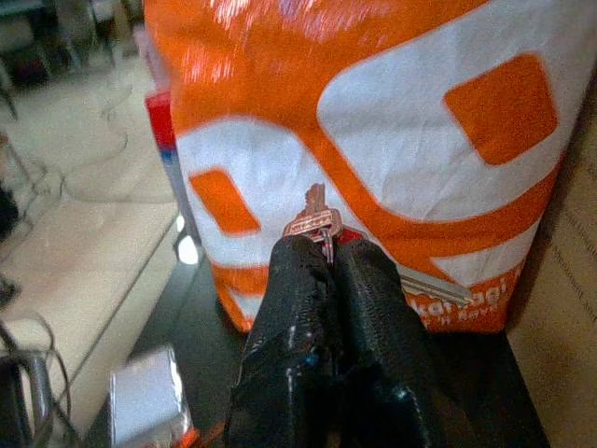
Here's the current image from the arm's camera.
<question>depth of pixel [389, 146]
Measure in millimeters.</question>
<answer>Around 231 millimeters</answer>
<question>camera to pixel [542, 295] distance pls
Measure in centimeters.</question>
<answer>Around 28.3 centimeters</answer>
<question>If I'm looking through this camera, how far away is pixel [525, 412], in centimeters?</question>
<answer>Around 30.5 centimeters</answer>
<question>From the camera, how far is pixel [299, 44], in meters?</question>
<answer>Around 0.216 meters</answer>
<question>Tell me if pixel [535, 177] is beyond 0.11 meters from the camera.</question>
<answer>Yep</answer>
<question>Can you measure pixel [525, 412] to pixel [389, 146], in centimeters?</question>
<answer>Around 25.1 centimeters</answer>
